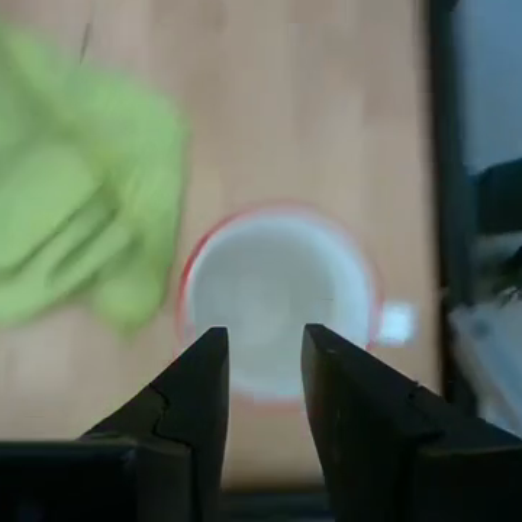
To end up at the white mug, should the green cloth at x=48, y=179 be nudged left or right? Right.
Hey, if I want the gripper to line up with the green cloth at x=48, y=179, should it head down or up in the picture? Up.
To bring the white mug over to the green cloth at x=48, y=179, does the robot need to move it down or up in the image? Up.
